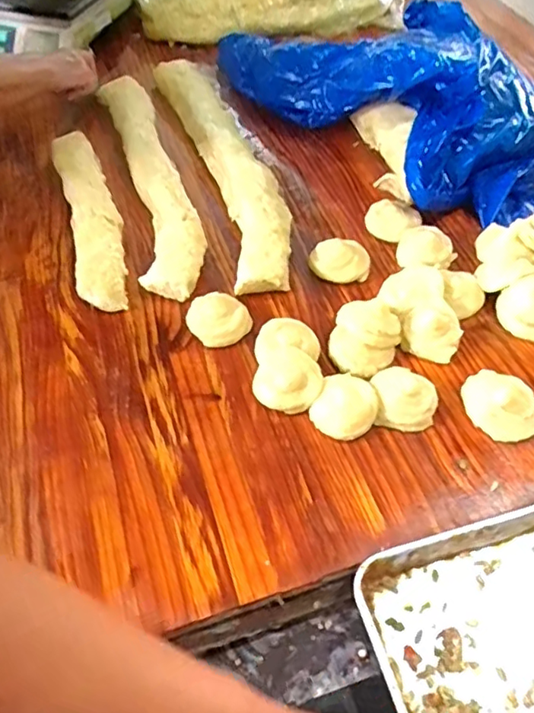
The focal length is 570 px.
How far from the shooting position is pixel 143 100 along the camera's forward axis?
1.115 metres

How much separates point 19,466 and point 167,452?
0.548 ft

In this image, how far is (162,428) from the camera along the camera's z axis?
2.239 ft

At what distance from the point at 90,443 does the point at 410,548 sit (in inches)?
14.70

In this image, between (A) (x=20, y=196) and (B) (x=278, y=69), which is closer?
(A) (x=20, y=196)

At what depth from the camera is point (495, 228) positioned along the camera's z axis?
843mm

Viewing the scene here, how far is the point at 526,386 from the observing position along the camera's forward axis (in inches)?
26.95

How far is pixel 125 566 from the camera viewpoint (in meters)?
0.580

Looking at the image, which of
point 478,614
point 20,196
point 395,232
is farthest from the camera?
point 20,196

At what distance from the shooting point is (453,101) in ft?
2.954

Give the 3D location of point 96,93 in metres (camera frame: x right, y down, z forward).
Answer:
(-0.326, -0.504, 1.096)

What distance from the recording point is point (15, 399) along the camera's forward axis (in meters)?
0.713

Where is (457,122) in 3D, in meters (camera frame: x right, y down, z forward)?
(0.302, -0.370, 0.905)

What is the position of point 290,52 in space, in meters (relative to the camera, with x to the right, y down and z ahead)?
(0.044, -0.574, 1.080)

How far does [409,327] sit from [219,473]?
0.307 meters

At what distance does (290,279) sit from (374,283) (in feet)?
0.392

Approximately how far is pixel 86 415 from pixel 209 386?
0.495 feet

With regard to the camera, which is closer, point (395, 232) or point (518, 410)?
point (518, 410)

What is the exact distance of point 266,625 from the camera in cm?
57.6

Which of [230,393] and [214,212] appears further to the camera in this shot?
[214,212]

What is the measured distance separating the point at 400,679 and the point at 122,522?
1.034ft

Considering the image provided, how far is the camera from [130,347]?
2.473 ft

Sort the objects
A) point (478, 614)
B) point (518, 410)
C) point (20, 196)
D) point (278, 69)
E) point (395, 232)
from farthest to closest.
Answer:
1. point (278, 69)
2. point (20, 196)
3. point (395, 232)
4. point (518, 410)
5. point (478, 614)
